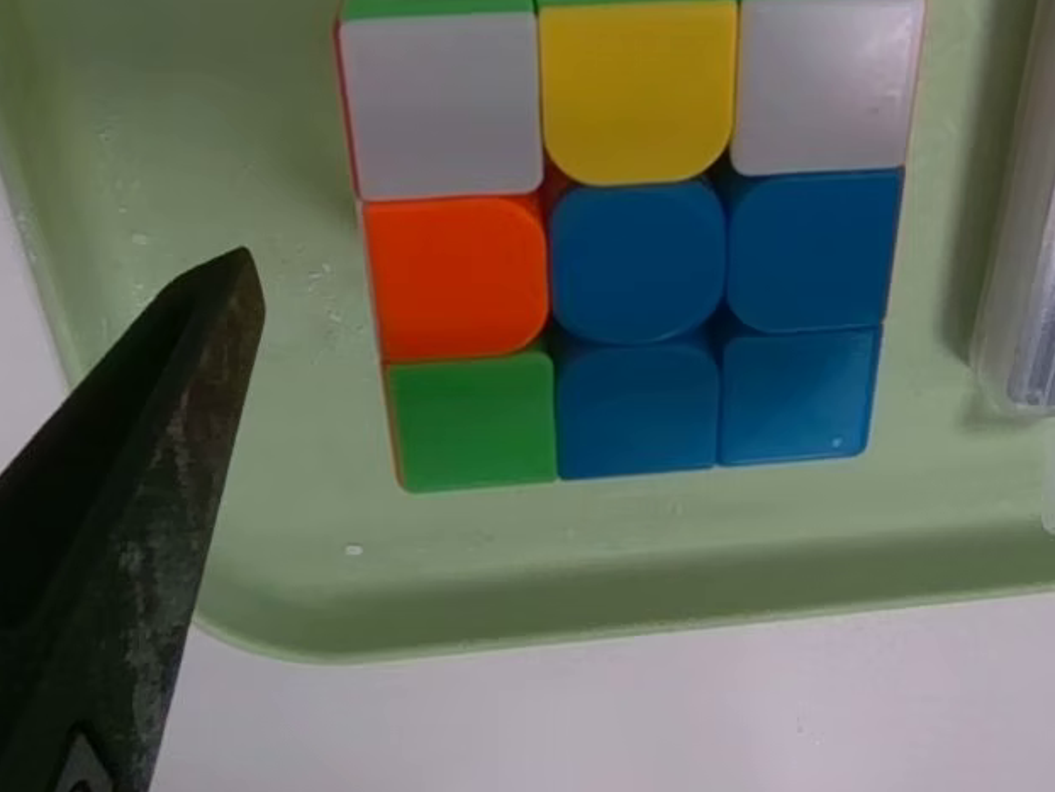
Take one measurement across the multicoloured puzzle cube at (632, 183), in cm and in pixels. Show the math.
Real size ≈ 5.4 cm
Edge pixels: (361, 203), (902, 165)
Size in pixels = √((902 − 361)² + (203 − 165)²) = 542 px
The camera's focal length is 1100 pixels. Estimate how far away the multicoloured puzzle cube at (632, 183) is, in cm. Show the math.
Depth = focal length × real size / size in pixels = 1100 × 5.4 / 542 = 11.0 cm
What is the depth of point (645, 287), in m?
0.114
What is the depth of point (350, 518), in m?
0.195
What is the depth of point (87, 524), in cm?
8.0
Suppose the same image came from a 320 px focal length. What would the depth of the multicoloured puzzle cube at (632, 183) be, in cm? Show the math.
Depth = focal length × real size / size in pixels = 320 × 5.4 / 542 = 3.2 cm
